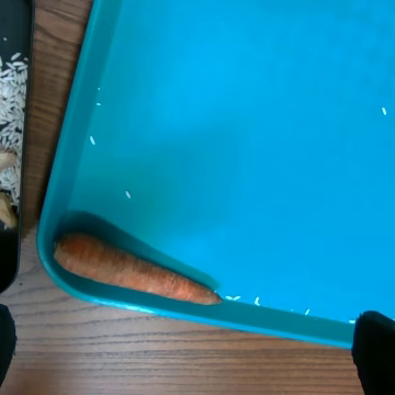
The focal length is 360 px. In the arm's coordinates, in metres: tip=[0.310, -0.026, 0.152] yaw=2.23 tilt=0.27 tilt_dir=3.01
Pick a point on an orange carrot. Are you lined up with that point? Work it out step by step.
Orange carrot: at (135, 269)
Going straight down, the gripper lands at: (138, 187)
Error right in the image ≈ -0.005 m
Error up in the image ≈ -0.052 m
Image right, in the arm's axes = (cos(yaw), sin(yaw)) = (cos(2.23), sin(2.23)) = (-0.612, 0.790)
Image up, in the arm's axes = (-sin(yaw), cos(yaw)) = (-0.790, -0.612)
Move = error right × image right + error up × image up = -0.005 × (-0.612, 0.790) + (-0.052) × (-0.790, -0.612) = (0.044, 0.028) m
Goal = tip + move = (0.310, -0.026) + (0.044, 0.028) = (0.354, 0.002) m
Distance to move = √(0.044² + 0.028²) = 0.052 m
Lined up (within 0.02 m)? 0.052 ≥ 0.02, so no
